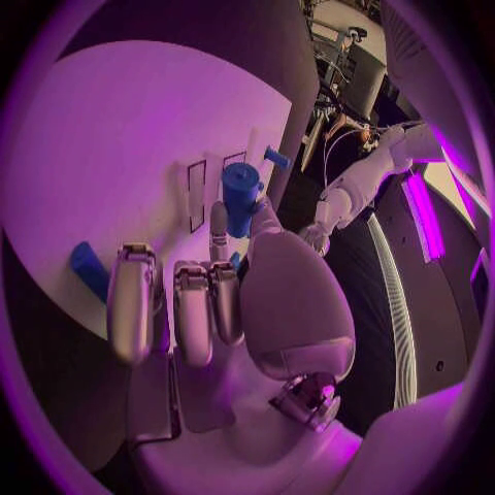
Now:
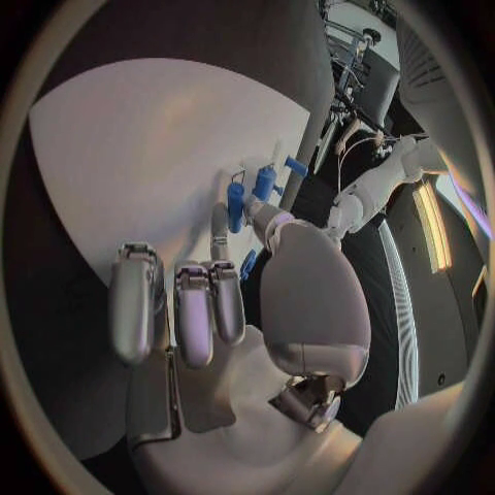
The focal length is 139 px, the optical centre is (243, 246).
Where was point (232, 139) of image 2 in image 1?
[190, 122]
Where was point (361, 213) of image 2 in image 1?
[349, 208]
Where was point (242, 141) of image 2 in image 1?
[205, 125]
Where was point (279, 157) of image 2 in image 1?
[258, 147]
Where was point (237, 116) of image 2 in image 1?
[195, 94]
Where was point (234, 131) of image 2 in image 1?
[192, 113]
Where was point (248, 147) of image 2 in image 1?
[213, 133]
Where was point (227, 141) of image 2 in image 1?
[183, 125]
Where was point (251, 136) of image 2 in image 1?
[216, 120]
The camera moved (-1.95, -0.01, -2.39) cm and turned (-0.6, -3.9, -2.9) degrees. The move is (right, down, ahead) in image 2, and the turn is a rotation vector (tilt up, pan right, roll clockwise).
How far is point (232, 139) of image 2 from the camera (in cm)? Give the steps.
Same point in image 1: (190, 122)
Lens distortion: too large to triangulate
Estimated depth ≈ 10.6 cm
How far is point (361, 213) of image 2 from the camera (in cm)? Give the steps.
Same point in image 1: (349, 208)
Lens distortion: too large to triangulate
Estimated depth ≈ 31.8 cm
